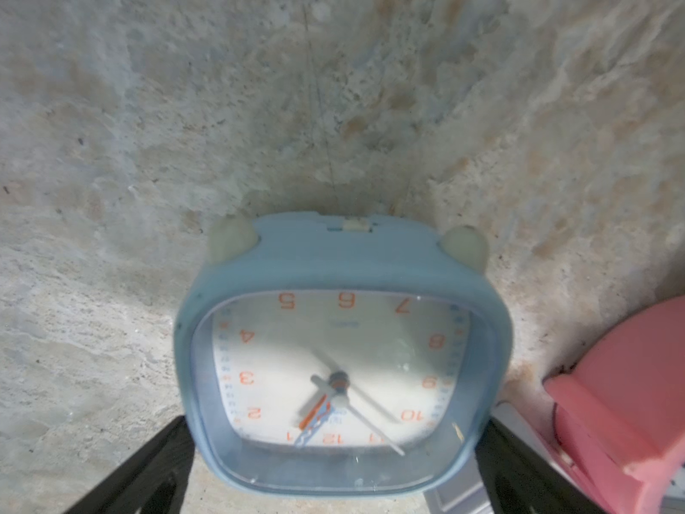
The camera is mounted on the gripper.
Operator: In this photo, does pixel (603,392) lie less than 20cm from the point the shot was taken from? Yes or no?
Robot: yes
Operator: Is pixel (617,417) out past 6cm from the camera? Yes or no?
Robot: yes
Operator: Say the depth of pixel (573,76).
Robot: 10.0cm
Operator: Could you estimate how far pixel (150,419) is from the camera?
Robot: 13.1cm
Operator: How far from the camera would you say pixel (575,177) is?
Robot: 11.1cm
Operator: How far is pixel (237,494) from me, looking through this camera?
Robot: 15.1cm
